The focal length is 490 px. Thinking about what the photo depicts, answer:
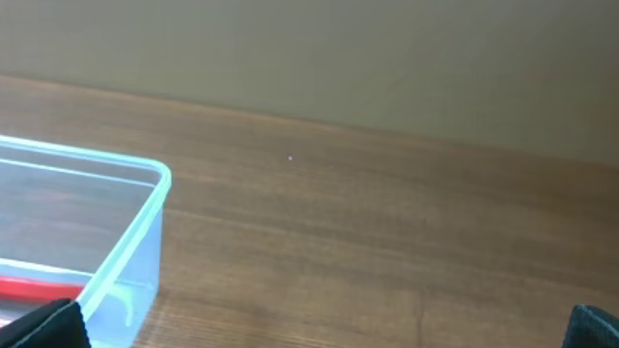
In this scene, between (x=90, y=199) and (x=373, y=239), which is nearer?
(x=90, y=199)

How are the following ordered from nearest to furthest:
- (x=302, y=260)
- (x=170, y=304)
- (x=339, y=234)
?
(x=170, y=304), (x=302, y=260), (x=339, y=234)

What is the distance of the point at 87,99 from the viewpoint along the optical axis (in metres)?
0.620

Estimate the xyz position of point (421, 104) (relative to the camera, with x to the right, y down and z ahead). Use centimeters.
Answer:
(14.2, -8.9, 61.9)

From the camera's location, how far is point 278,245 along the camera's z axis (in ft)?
1.370

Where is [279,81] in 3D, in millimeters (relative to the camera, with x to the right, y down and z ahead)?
(-37, -119, 626)

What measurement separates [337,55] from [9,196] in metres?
0.388

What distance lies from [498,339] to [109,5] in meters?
0.561

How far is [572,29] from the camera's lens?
1.810 feet

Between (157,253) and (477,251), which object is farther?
(477,251)

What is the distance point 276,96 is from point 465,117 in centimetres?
24.3

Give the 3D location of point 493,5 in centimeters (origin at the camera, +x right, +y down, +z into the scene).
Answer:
(21.3, -19.4, 55.0)

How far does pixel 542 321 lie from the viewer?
374 millimetres

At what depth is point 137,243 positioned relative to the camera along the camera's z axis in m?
0.257

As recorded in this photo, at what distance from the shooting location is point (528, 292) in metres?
0.401

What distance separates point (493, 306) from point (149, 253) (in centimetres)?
25.8

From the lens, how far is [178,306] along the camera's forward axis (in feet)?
1.146

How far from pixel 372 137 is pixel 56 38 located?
0.425 metres

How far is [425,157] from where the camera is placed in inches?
23.13

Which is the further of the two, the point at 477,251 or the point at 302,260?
the point at 477,251

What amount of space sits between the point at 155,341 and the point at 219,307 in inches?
1.90

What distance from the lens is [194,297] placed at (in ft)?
1.179

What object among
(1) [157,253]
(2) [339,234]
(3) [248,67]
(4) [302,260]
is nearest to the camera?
(1) [157,253]
